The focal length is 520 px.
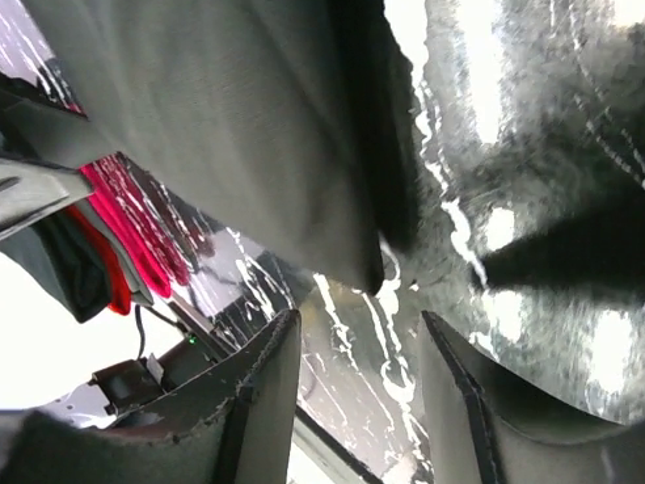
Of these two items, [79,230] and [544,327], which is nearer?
[544,327]

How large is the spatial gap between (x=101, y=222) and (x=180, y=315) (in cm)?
19.0

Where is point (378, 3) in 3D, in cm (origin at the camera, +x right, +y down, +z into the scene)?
(1.2, -5.0, 10.7)

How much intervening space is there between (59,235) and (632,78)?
565mm

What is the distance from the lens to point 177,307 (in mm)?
719

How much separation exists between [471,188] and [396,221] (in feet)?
0.122

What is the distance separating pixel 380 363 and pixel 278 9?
0.543 feet

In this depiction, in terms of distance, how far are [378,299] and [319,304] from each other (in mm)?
64

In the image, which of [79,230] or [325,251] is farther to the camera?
[79,230]

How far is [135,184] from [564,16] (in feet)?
1.328

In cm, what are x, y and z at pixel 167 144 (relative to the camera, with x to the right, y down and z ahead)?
(-5.8, -3.6, 19.9)

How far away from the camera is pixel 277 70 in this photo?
4.93 inches

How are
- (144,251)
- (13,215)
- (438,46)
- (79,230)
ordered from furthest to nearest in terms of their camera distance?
(144,251) > (79,230) > (13,215) > (438,46)

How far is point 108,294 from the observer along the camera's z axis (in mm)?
589

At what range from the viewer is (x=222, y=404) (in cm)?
8.3

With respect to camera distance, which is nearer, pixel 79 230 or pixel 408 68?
pixel 408 68

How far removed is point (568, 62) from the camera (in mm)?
81

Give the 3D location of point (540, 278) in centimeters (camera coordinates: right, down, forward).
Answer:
(5.1, 0.9, 11.6)

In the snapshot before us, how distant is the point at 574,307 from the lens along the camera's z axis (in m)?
0.112

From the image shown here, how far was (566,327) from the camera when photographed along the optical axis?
118mm

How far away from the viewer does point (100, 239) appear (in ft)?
1.902

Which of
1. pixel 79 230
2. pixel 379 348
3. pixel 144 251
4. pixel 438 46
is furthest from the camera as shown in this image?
pixel 144 251

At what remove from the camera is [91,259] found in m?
0.568
